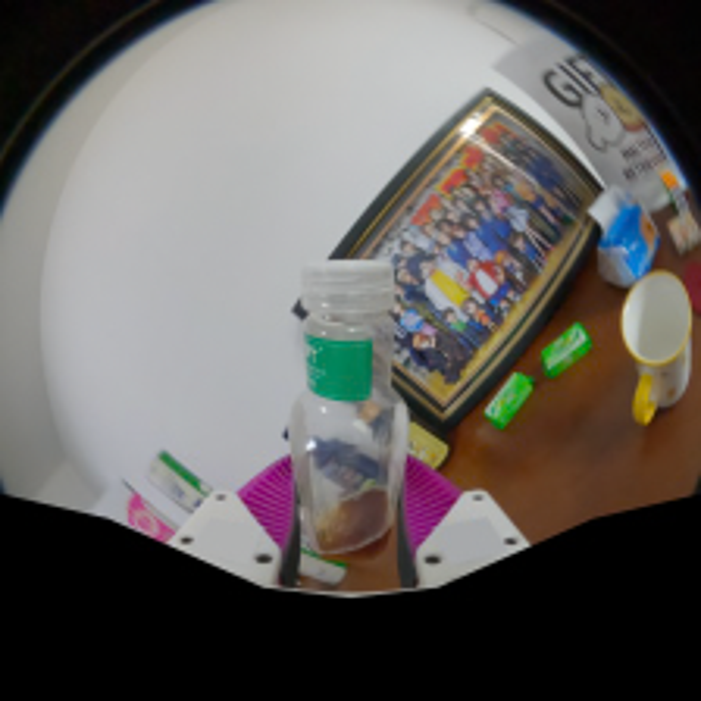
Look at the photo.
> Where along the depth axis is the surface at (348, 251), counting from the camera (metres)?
About 0.403 metres.
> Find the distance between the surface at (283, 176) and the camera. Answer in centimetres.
It's 44.0 centimetres away.
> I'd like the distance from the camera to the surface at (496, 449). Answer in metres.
0.323 metres, roughly.
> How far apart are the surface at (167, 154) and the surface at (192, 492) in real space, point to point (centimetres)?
My estimate is 74.5 centimetres.
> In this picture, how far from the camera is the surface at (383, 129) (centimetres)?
The surface at (383, 129) sits about 39.4 centimetres away.
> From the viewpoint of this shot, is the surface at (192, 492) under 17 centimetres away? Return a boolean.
false
